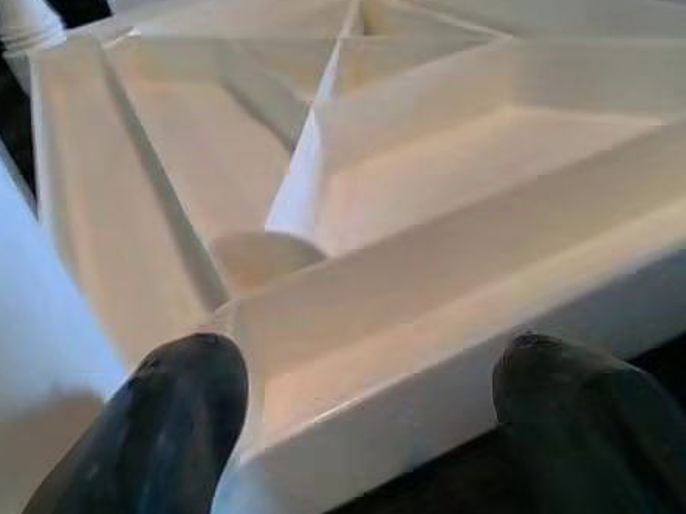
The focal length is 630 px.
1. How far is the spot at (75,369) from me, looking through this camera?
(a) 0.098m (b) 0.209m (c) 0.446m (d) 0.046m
a
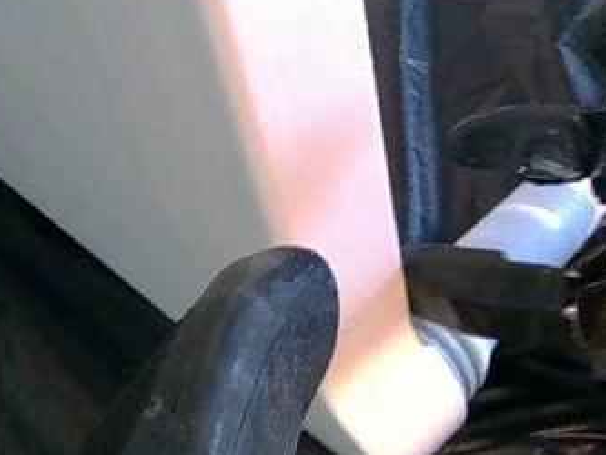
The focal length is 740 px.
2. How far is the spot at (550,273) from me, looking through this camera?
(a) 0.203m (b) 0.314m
a
